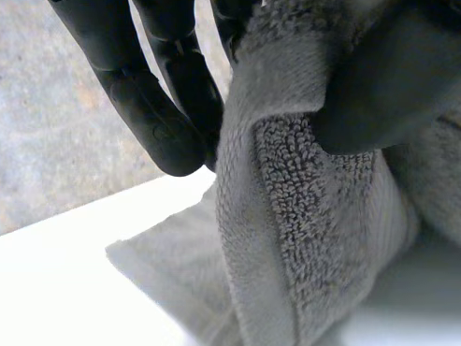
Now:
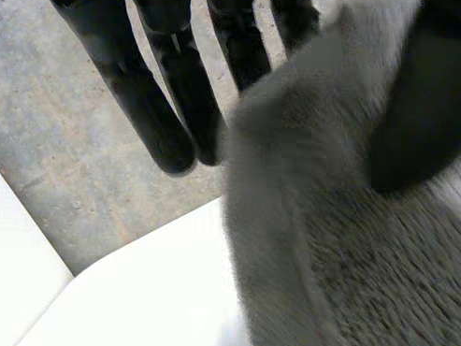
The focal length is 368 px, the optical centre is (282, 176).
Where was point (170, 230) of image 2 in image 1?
[59, 222]
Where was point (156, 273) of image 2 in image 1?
[41, 262]
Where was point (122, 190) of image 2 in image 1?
[10, 178]
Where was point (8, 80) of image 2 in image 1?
out of view
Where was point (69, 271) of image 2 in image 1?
out of view
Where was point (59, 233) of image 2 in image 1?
out of view
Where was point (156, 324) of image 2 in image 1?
[37, 306]
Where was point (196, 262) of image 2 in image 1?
[83, 254]
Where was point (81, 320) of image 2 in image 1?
out of view
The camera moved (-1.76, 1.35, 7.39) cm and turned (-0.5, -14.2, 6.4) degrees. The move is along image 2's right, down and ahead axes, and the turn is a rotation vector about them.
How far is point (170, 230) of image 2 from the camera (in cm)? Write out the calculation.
Match in image 1: (59, 222)
Lens distortion: small
Corrected for the turn = (59, 222) rotated by (0.5, 14.2, -6.4) degrees = (175, 231)
Parallax in x = 175 - 170 = 5 px, too small to triangulate
Depth ≈ 49.8 cm
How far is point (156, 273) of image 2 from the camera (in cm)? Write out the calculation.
Match in image 1: (41, 262)
Lens distortion: small
Corrected for the turn = (41, 262) rotated by (0.5, 14.2, -6.4) degrees = (164, 268)
Parallax in x = 164 - 156 = 8 px, too small to triangulate
Depth ≈ 37.5 cm
